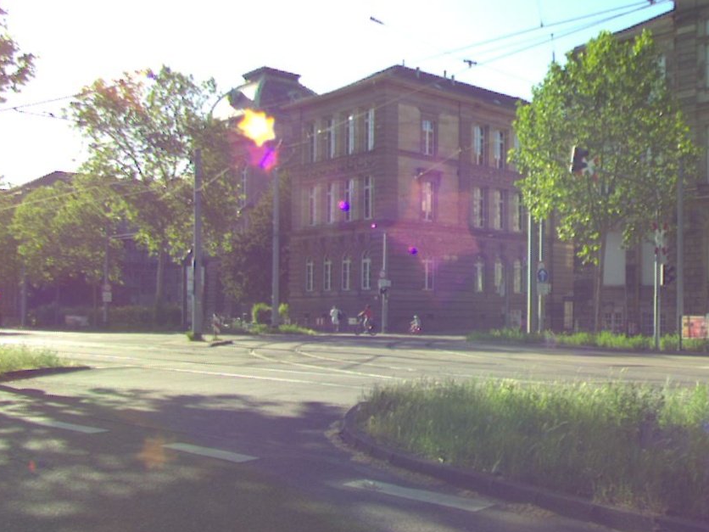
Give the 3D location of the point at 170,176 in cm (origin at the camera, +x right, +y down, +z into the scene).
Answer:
(-1213, -587, 5973)

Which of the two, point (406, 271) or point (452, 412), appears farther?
point (406, 271)

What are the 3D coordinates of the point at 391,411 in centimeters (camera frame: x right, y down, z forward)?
(46, 172, 1027)

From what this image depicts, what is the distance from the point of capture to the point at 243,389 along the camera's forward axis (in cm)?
1515

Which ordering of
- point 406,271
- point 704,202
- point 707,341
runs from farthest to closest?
point 406,271 > point 704,202 > point 707,341

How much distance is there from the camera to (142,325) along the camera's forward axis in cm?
6008

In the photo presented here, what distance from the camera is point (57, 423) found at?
1146 cm

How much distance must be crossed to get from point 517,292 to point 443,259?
353 inches

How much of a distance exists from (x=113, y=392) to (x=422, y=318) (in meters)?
43.3

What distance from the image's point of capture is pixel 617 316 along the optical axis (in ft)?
140

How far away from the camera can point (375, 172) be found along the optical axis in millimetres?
57105

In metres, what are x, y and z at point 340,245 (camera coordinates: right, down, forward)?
(-0.85, -1.35, 59.34)

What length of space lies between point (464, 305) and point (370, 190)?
10471mm

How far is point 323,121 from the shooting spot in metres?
62.3

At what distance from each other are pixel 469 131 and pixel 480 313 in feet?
42.7

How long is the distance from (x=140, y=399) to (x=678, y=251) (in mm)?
30814

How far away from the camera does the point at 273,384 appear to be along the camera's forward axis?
624 inches

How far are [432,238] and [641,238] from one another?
25170 millimetres

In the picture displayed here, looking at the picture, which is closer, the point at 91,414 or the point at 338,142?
the point at 91,414

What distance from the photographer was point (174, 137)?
55.4m

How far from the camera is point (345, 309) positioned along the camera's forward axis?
5897 cm

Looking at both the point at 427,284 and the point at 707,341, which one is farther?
the point at 427,284

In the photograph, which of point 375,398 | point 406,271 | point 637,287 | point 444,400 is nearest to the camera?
point 444,400
